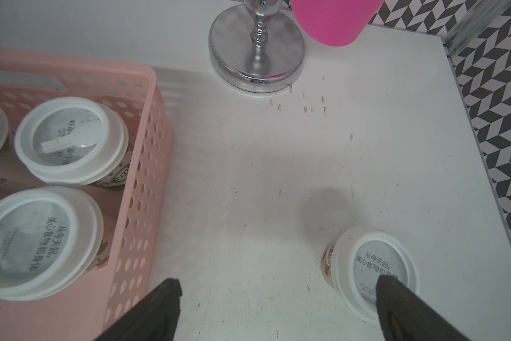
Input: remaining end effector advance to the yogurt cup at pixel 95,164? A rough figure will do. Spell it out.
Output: eight centimetres
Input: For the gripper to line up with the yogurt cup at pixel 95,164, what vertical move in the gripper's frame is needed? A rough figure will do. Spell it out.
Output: up: two centimetres
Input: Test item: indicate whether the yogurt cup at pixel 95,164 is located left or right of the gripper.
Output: left
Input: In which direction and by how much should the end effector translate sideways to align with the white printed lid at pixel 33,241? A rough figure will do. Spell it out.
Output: left: seventeen centimetres
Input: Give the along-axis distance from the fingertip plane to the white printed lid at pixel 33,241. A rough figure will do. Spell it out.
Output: four centimetres
